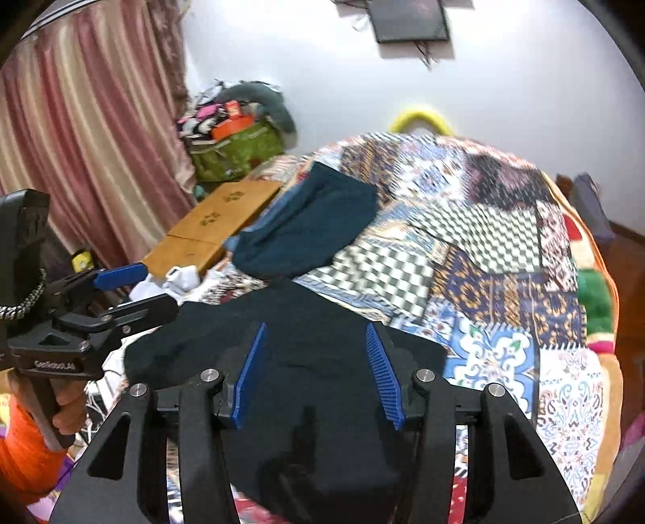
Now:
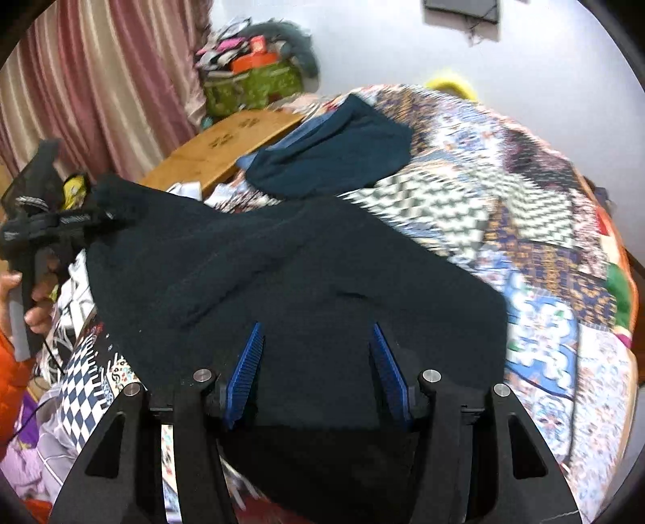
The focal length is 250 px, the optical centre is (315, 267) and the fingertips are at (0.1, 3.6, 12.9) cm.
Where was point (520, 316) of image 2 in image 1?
[468, 357]
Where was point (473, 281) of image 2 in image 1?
[413, 339]
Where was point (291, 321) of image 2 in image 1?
[272, 384]
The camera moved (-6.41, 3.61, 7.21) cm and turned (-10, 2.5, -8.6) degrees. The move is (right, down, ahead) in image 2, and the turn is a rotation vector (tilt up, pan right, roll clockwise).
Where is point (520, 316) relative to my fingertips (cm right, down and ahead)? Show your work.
Match in image 1: (468, 357)
Lens distortion: too large to triangulate
Depth by eye ≈ 19.8 cm
Right of the camera ≈ 22.4 cm
Down from the camera ≈ 5.3 cm
Offset = (right, down, depth) - fingertips = (22.4, 5.3, 19.8) - (0.1, 3.6, 12.9) = (22.3, 1.7, 6.9) cm
Between the fingers? no
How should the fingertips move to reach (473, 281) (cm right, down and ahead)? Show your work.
Match in image 1: (413, 339)
Lens distortion: too large to triangulate
Depth by eye ≈ 17.8 cm
Right of the camera ≈ 13.2 cm
Down from the camera ≈ 1.2 cm
Offset = (right, down, depth) - fingertips = (13.2, 1.2, 17.8) - (0.1, 3.6, 12.9) = (13.1, -2.4, 4.9) cm
Between the fingers? no
